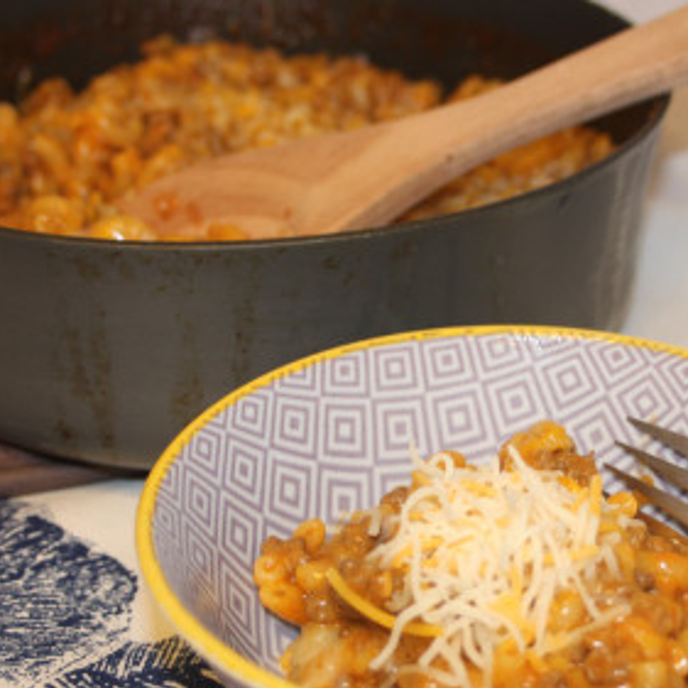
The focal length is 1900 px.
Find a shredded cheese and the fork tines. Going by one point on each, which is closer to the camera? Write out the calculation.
Shredded cheese: pixel (495, 561), depth ~ 38.8 cm
Fork tines: pixel (686, 481), depth ~ 44.4 cm
Comparison: 38.8 < 44.4
Closer to the camera: shredded cheese
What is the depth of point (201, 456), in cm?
42.9
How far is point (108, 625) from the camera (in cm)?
47.8
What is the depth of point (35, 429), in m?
0.51
